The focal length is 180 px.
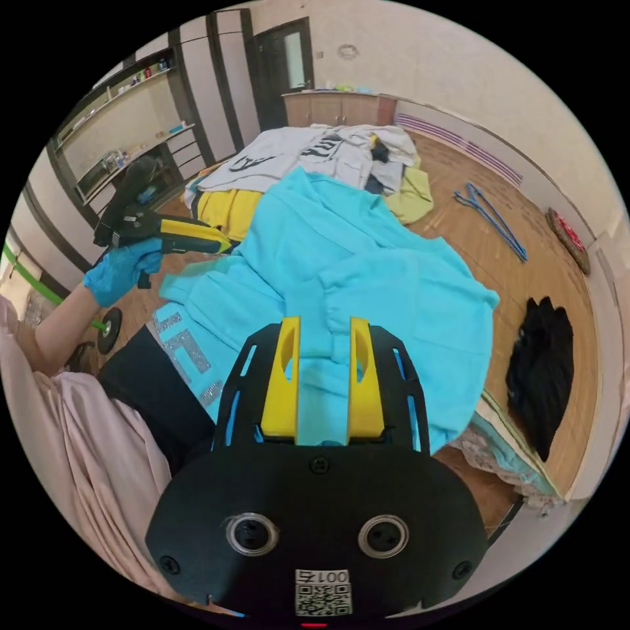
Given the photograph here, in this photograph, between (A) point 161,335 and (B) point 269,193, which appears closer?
(A) point 161,335

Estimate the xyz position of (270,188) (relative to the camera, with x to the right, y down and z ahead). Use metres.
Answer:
(-0.093, -0.267, 0.311)

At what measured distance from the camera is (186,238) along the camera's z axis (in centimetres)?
20.0

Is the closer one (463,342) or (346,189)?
(463,342)

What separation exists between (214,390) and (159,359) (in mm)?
87

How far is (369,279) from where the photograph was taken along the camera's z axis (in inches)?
9.99

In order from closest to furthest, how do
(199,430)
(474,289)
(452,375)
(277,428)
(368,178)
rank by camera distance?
1. (277,428)
2. (199,430)
3. (452,375)
4. (474,289)
5. (368,178)

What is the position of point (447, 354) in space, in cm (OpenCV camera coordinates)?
(19.1, 5.0, 22.6)

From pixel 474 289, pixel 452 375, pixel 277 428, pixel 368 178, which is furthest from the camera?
pixel 368 178

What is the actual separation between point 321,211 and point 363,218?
0.098 metres

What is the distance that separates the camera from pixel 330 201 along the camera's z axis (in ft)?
1.086

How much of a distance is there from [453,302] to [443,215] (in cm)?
31.8

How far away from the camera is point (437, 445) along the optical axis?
0.189 metres

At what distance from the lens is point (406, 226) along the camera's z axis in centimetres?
36.1

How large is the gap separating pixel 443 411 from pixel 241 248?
0.410 metres

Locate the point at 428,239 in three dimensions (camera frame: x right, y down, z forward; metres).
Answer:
(0.253, -0.182, 0.346)

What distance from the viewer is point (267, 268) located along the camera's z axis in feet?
0.939

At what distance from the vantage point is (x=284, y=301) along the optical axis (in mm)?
278

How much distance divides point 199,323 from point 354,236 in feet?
0.906

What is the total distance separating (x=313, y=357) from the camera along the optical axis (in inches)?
9.32

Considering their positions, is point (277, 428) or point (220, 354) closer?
point (277, 428)

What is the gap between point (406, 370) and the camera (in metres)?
0.079

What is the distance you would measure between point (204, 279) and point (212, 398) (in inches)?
6.43
